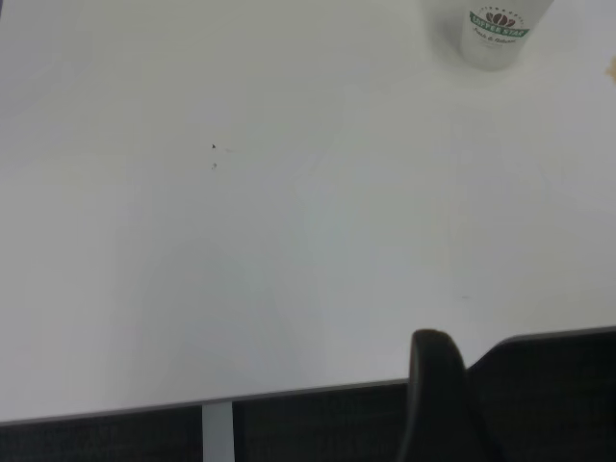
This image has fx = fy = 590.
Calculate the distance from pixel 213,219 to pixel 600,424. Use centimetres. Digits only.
116.8
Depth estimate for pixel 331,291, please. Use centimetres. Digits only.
50.8
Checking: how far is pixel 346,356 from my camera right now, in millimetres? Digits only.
485
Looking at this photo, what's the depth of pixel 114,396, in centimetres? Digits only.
47.0
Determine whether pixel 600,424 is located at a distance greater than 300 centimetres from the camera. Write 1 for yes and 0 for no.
0
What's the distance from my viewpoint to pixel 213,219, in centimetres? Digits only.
53.6
